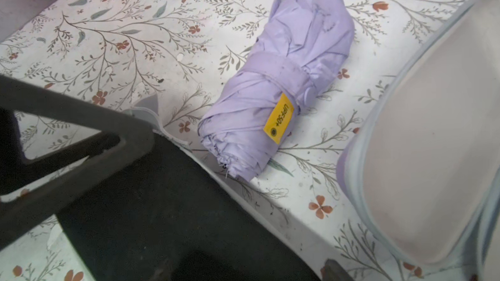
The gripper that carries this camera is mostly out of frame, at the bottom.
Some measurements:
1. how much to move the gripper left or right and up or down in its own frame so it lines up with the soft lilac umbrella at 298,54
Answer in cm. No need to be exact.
You'd move 4 cm to the right and 8 cm up.
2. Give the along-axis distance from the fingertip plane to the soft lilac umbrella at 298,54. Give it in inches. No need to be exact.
4 in from the fingertips.
